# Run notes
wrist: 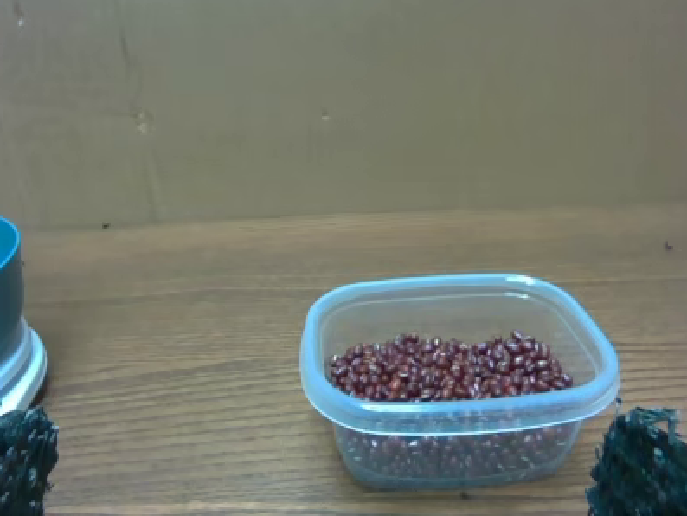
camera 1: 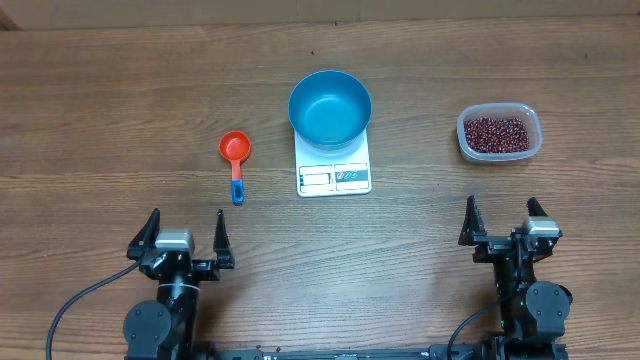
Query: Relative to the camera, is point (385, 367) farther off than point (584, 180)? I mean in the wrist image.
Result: no
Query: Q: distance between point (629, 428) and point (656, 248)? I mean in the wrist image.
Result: 51.1 centimetres
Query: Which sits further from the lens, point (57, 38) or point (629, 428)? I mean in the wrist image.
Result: point (57, 38)
